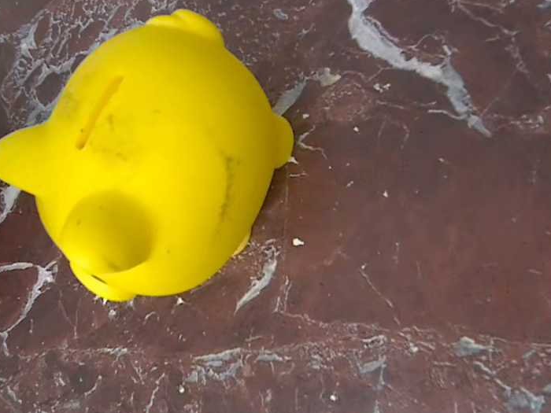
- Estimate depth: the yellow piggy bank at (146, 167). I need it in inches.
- ~7.9 inches
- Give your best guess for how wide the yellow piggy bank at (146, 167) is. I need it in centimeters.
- ~9.9 centimeters
